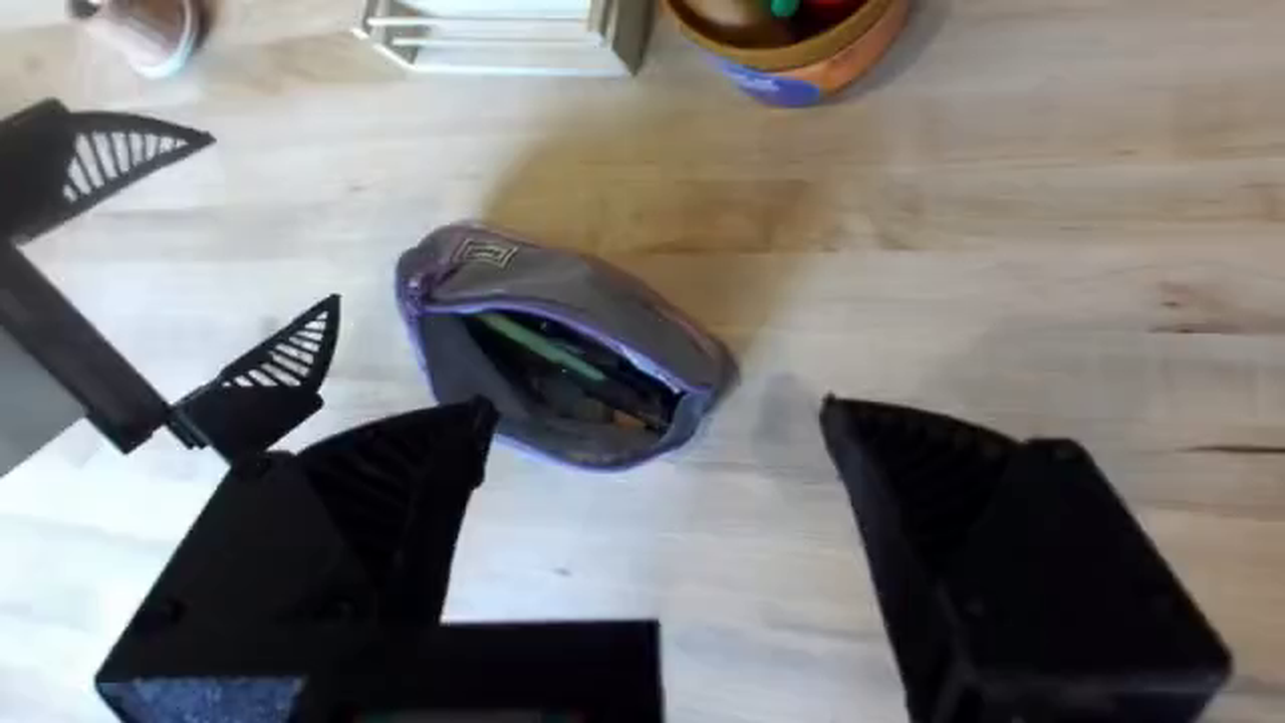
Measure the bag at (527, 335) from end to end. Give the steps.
Real size ≈ 19.4 cm
Opposite edges: (399, 271), (699, 421)
Size in pixels = √((699 - 399)² + (421 - 271)²) = 335 px
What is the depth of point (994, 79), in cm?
42.0
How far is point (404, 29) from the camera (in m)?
0.524
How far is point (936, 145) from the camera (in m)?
0.427
